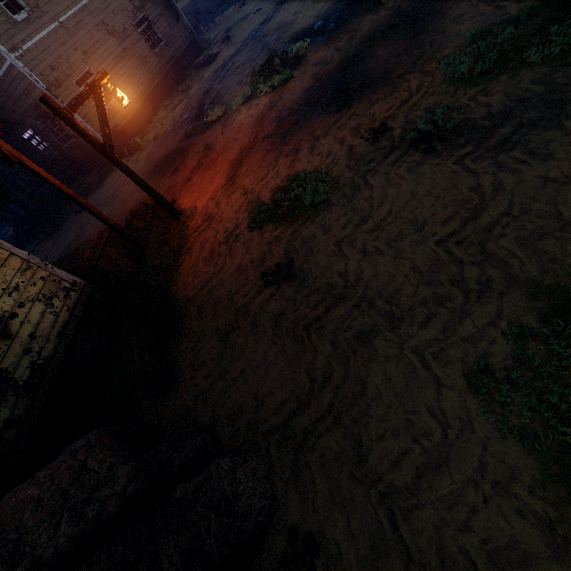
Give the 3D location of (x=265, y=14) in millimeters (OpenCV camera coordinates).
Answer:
(-1101, -14856, 15664)

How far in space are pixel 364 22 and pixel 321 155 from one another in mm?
5438

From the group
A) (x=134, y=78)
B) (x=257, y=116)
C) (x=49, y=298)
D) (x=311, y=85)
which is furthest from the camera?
(x=134, y=78)

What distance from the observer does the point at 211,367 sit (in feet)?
14.2

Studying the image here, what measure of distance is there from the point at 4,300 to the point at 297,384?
494 cm

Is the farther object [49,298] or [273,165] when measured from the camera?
[273,165]

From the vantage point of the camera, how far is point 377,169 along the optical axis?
4730 mm

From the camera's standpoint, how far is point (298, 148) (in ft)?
21.1

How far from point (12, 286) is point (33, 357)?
124 centimetres

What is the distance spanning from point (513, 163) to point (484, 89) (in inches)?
70.9

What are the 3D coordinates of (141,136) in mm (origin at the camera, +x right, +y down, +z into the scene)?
(-7811, -8101, 15477)

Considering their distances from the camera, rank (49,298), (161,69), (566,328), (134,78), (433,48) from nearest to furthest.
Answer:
(566,328), (49,298), (433,48), (134,78), (161,69)

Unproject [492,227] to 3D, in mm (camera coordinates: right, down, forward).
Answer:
(2395, -675, 3297)

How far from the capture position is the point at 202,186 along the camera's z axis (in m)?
8.08

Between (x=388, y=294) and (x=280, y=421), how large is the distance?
78.5 inches

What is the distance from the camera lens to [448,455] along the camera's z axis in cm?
247

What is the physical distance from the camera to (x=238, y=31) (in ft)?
56.2

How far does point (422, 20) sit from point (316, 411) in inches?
337

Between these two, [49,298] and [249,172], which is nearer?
[49,298]

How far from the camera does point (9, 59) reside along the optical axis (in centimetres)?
1141

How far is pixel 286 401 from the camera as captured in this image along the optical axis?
3.46 m

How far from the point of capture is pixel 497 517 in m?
2.13

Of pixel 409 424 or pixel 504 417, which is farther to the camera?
pixel 409 424
